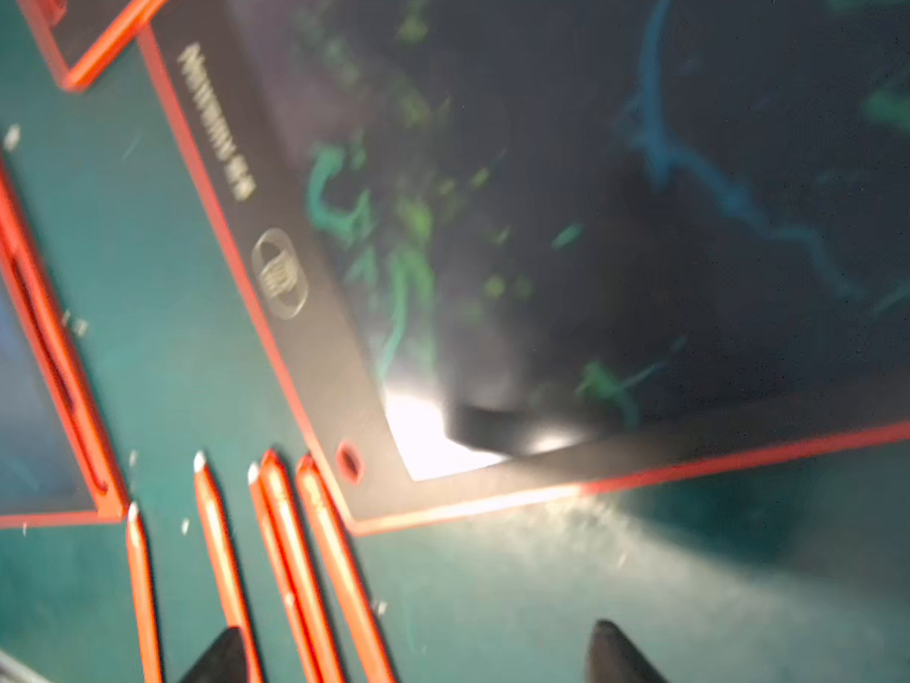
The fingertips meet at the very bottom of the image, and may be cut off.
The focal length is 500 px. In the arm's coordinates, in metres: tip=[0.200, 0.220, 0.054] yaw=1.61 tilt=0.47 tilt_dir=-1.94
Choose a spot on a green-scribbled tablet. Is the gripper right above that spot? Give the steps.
Green-scribbled tablet: at (698, 186)
Going straight down, the gripper lands at: (481, 531)
Gap right in the picture ~ 0.039 m
Gap up in the picture ~ 0.081 m
Picture right, in the arm's axes = (cos(yaw), sin(yaw)) = (cos(1.61), sin(1.61)) = (-0.039, 0.999)
Picture up, in the arm's axes = (-sin(yaw), cos(yaw)) = (-0.999, -0.039)
Move = gap right * picture right + gap up * picture up = 0.039 * (-0.039, 0.999) + 0.081 * (-0.999, -0.039) = (-0.082, 0.036) m
Target = tip + move = (0.200, 0.220) + (-0.082, 0.036) = (0.118, 0.256) m
Distance to move = sqrt((-0.082)**2 + 0.036**2) = 0.090 m
Lined up (within 0.02 m)? 0.090 >= 0.02, so no
